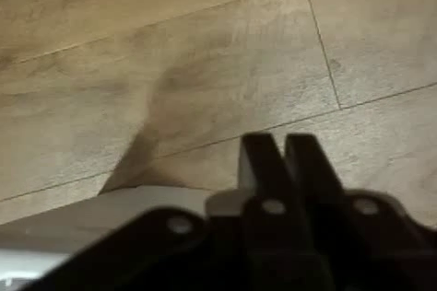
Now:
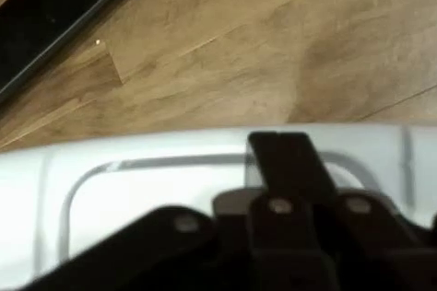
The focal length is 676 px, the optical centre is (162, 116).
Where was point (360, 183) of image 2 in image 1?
out of view
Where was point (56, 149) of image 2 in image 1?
out of view
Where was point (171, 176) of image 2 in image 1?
out of view
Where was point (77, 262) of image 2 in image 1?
on the gripper
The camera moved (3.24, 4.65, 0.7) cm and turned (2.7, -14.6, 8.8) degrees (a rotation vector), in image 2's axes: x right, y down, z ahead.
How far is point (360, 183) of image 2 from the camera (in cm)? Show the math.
Same point in image 1: out of view, so can't triangulate
Estimated depth ≈ 17.9 cm
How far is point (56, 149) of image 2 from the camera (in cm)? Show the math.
Same point in image 1: out of view, so can't triangulate
Estimated depth ≈ 20.9 cm
